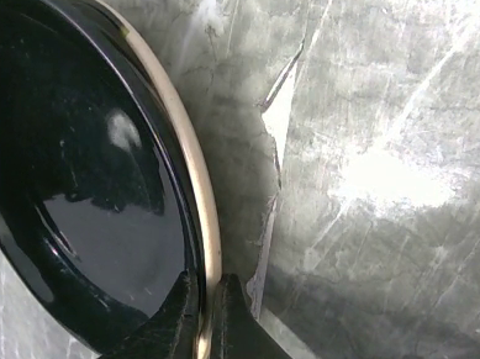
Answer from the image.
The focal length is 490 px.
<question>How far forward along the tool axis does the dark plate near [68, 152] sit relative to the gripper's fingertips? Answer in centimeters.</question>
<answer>6.1 centimeters along the approach axis.</answer>
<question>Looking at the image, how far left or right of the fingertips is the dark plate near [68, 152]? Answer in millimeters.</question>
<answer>Something like 58 millimeters to the left.</answer>
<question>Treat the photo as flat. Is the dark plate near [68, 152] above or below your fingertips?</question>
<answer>In the photo, the dark plate near [68, 152] is above the fingertips.</answer>
